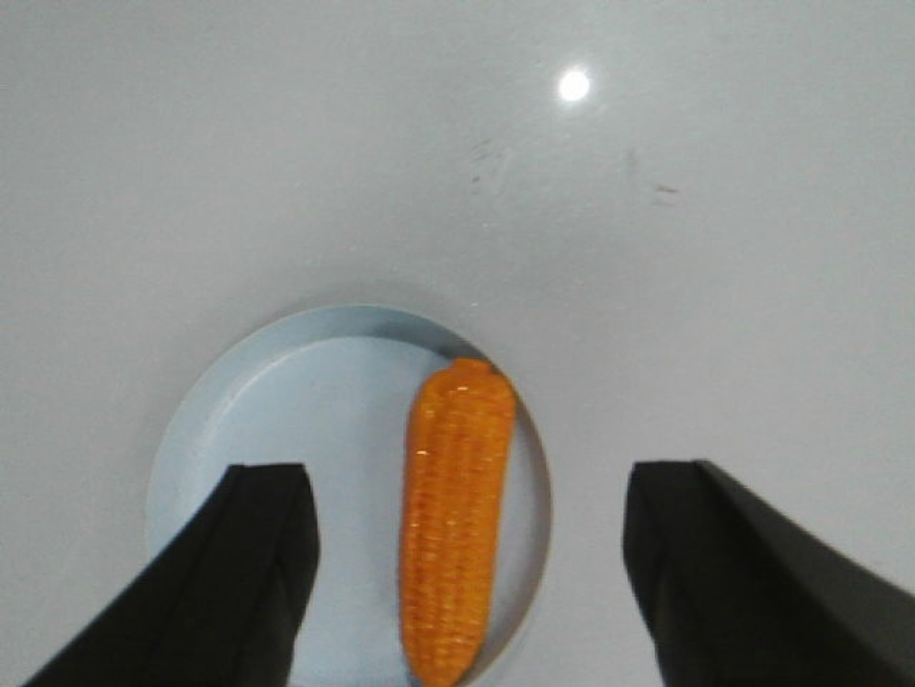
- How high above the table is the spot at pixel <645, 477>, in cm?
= 22.0
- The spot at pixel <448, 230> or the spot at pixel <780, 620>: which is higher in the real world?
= spot at pixel <780, 620>
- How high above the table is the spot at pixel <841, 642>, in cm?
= 25.5
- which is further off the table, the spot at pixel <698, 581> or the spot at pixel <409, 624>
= spot at pixel <698, 581>
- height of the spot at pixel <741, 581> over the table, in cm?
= 24.0
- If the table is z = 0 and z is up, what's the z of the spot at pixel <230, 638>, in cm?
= 25.3
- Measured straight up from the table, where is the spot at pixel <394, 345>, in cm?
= 0.0
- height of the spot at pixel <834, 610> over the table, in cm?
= 25.2
